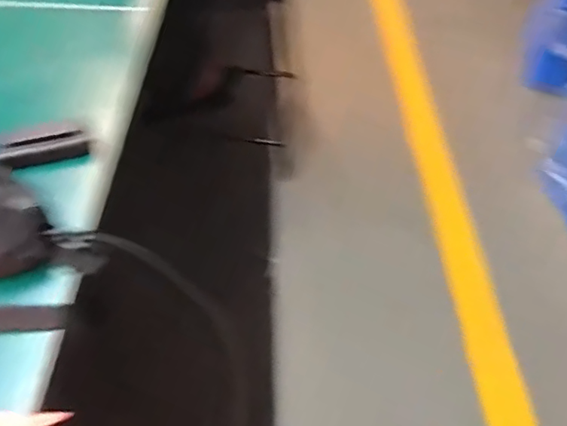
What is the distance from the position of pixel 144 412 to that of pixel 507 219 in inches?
76.84

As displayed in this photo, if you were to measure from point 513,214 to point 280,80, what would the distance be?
3.715 ft

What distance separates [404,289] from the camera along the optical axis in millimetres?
1491

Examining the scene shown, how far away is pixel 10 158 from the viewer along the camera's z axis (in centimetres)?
54.9

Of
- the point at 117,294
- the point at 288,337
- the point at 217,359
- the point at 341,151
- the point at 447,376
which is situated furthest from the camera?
the point at 341,151

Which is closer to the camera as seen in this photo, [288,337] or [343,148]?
[288,337]

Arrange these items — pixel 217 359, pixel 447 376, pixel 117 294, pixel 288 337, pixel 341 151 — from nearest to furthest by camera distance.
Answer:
pixel 117 294 → pixel 217 359 → pixel 447 376 → pixel 288 337 → pixel 341 151

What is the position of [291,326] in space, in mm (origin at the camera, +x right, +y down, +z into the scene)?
(19, 302, 1502)

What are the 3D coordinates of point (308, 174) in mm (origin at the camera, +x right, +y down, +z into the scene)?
(72, -114, 1634)

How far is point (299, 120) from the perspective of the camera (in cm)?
166.5

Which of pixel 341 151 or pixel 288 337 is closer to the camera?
pixel 288 337

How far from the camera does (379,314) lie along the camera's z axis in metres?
1.474

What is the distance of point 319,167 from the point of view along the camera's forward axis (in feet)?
5.379

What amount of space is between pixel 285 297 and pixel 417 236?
394 millimetres

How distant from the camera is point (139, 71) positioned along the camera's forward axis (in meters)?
0.698

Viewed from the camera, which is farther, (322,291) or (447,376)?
(322,291)

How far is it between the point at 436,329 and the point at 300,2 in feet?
3.506

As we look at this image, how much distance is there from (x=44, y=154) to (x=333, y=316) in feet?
3.454

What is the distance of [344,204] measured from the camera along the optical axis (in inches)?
63.35

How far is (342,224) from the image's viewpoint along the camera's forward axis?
1.597m

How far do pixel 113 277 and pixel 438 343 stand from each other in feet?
3.493

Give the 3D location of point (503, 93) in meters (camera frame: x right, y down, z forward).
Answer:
(1.014, -0.556, 2.619)

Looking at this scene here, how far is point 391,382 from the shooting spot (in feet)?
4.620
